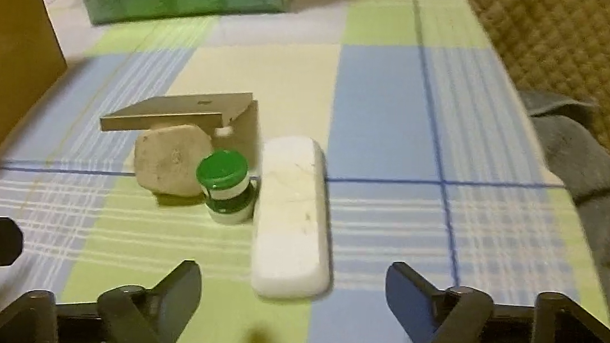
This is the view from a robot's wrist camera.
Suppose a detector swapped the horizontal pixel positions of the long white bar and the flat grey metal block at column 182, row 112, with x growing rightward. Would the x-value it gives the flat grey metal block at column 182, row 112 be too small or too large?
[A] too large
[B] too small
A
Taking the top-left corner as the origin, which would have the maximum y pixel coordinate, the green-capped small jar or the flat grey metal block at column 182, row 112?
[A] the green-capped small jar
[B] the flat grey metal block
A
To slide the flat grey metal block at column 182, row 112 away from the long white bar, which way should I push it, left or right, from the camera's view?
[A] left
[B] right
A
